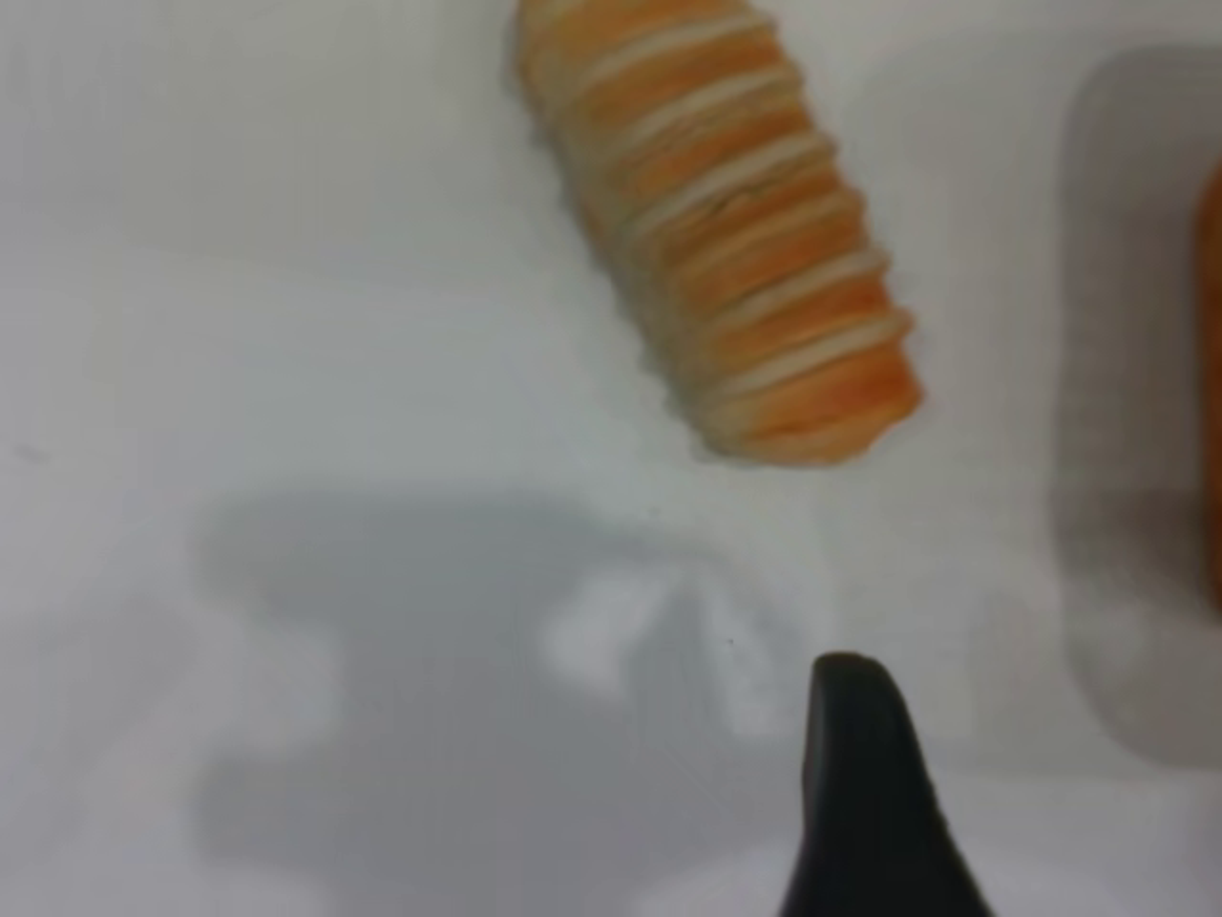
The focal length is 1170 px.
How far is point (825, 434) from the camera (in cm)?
23.8
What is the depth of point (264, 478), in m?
0.251
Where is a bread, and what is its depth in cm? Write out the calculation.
Pixel: (722, 218)
Edges: (612, 266), (835, 153)
Size in pixels = √((835 − 612)² + (266 − 153)²) = 250 px
Physical size ≈ 5.1 cm
Depth = focal length × physical size ÷ size in pixels = 1170 × 5.1 ÷ 250 = 23.9 cm
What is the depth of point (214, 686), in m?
0.242
